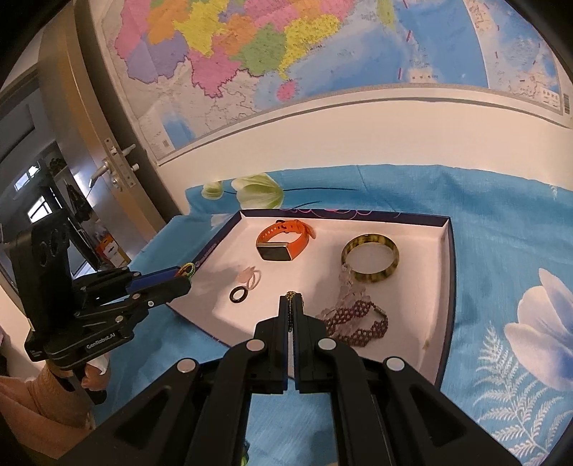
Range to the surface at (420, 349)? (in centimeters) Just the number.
13.6
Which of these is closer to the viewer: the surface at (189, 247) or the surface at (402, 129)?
surface at (402, 129)
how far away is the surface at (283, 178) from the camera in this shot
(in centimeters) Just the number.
36.4
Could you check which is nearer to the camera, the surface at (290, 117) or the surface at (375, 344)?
surface at (375, 344)
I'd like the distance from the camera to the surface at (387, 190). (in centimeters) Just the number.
27.0
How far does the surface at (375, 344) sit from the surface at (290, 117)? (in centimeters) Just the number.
31.5
